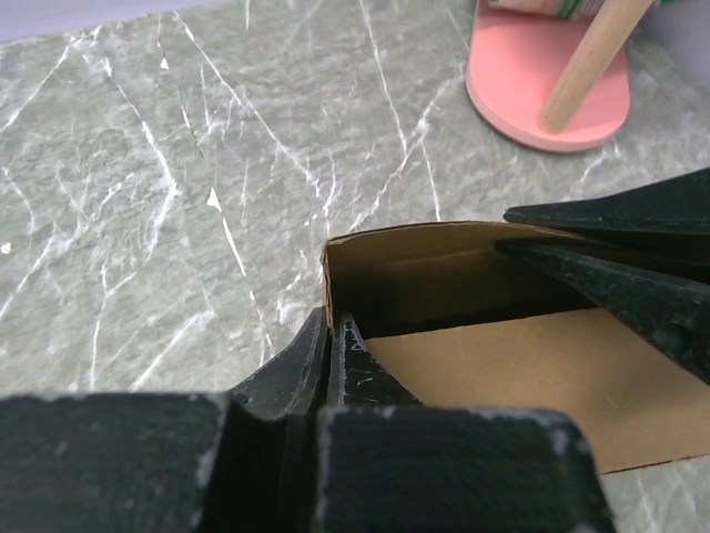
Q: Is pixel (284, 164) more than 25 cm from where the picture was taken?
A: Yep.
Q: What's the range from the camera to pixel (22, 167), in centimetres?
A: 40.7 cm.
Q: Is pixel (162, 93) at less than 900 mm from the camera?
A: Yep.
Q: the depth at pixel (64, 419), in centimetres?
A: 3.3 cm.
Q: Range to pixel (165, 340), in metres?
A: 0.345 m.
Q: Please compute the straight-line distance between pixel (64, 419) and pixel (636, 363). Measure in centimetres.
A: 19.1 cm.
